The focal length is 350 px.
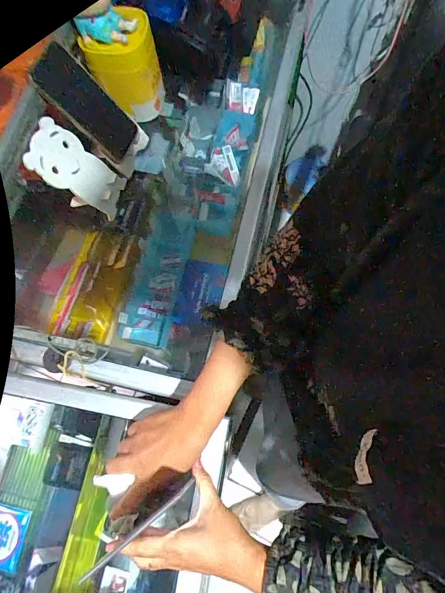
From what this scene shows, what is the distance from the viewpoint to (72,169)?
1.730 feet

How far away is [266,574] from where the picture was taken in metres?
0.34

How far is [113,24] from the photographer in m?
0.52

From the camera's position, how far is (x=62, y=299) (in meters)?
0.92

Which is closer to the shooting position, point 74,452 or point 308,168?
point 74,452

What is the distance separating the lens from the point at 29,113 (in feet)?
1.58

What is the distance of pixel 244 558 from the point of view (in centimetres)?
35.7

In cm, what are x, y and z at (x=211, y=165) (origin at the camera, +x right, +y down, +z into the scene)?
(-2.4, -28.0, 74.0)

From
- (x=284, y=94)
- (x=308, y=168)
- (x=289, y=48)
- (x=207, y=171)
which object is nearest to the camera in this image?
(x=207, y=171)

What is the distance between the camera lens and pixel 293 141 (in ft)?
4.15

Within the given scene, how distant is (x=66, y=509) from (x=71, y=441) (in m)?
0.14

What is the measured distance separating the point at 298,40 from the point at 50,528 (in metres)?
1.25

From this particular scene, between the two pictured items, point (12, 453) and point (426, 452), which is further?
point (12, 453)

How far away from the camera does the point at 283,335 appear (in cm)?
37.2

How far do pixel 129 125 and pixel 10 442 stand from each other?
0.73m

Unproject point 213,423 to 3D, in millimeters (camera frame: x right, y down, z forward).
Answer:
(-11, 145, 393)

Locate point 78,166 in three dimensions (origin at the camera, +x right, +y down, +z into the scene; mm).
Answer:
(-222, -201, 534)

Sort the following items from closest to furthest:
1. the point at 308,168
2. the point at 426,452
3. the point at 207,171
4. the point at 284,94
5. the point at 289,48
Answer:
the point at 426,452, the point at 207,171, the point at 289,48, the point at 284,94, the point at 308,168

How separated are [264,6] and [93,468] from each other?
1.14 metres

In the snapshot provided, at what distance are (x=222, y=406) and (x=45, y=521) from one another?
619 millimetres

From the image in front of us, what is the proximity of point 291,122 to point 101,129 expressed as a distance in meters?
0.80

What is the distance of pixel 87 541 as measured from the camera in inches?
22.30
